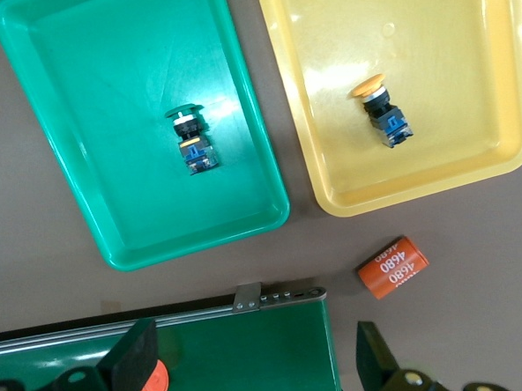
left or right from the gripper to the green tray at (102, 61) ... Left.
left or right from the gripper to the yellow tray at (450, 52) ... Right.
approach-axis distance from the gripper tips to the green tray at (102, 61) ... 26.2 centimeters.
forward reach from the jaw tips to the yellow tray at (450, 52) ... 25.2 centimeters.
